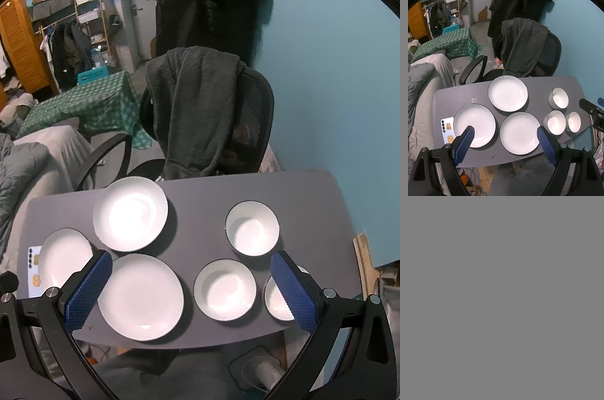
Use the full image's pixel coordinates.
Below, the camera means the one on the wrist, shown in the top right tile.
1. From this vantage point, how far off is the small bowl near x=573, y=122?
Close to 0.439 m.
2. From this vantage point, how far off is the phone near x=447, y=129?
Close to 0.356 m.
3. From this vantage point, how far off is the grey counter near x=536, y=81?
Close to 0.510 m.
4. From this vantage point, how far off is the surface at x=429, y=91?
Close to 0.615 m.
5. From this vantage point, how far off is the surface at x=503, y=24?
Close to 0.488 m.
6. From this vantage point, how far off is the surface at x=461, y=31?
Close to 1.157 m.
